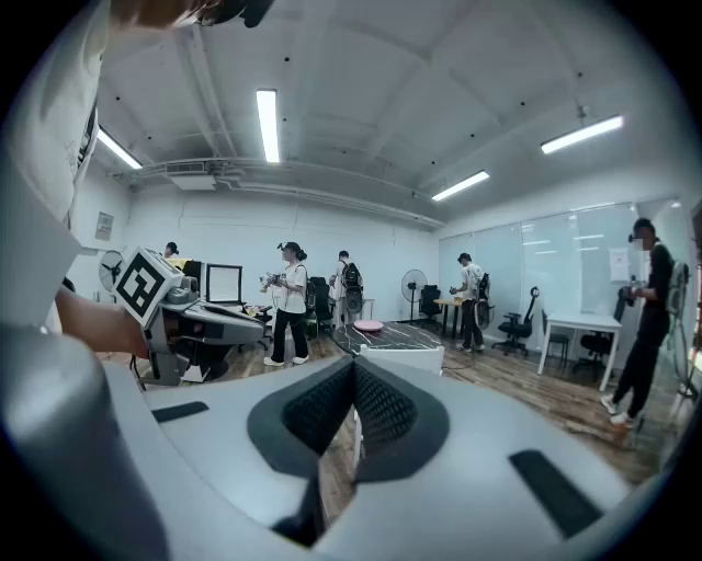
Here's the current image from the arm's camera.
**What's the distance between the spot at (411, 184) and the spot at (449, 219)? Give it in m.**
Looks like 1.327m.

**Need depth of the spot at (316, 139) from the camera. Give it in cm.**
It's about 250.8cm away.

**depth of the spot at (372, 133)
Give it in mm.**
2364mm from the camera.

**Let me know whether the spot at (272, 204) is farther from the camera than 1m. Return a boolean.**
true

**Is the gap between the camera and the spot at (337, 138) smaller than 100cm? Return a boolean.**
false

